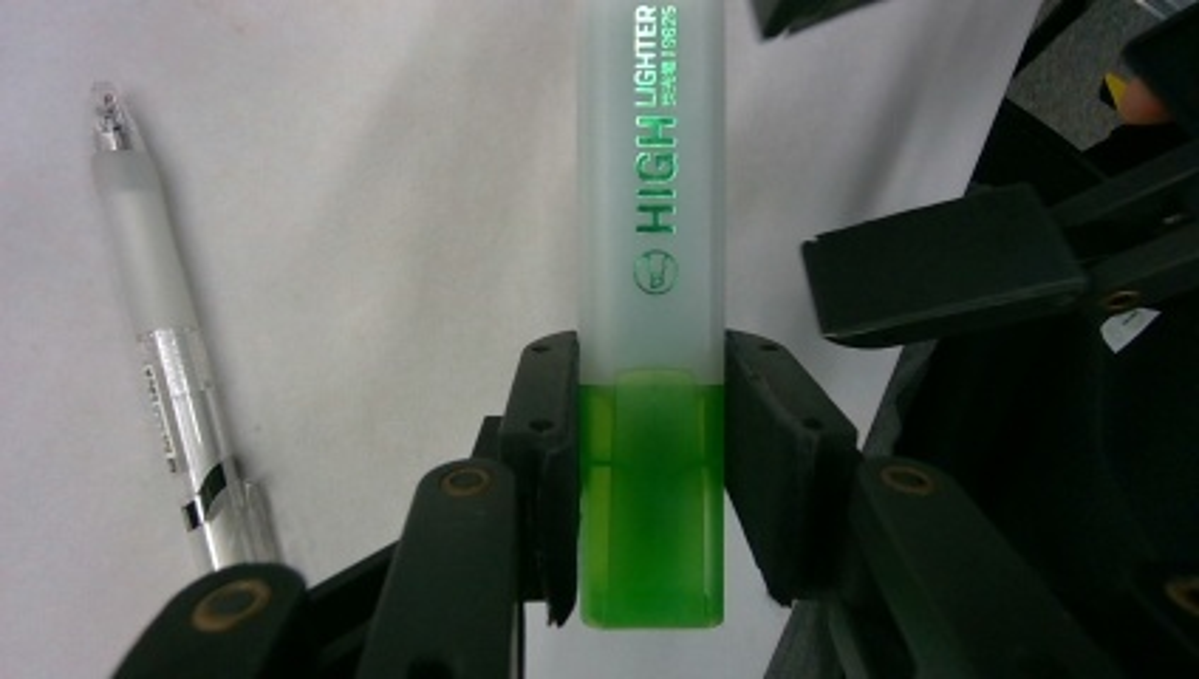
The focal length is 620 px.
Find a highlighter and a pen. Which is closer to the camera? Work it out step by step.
Highlighter: pixel (651, 57), depth ≈ 8.4 cm
Pen: pixel (230, 538), depth ≈ 13.2 cm
Compare the depths: 8.4 < 13.2
Closer: highlighter
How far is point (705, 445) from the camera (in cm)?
8.4
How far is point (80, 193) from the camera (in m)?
0.134
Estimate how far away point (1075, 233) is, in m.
0.107
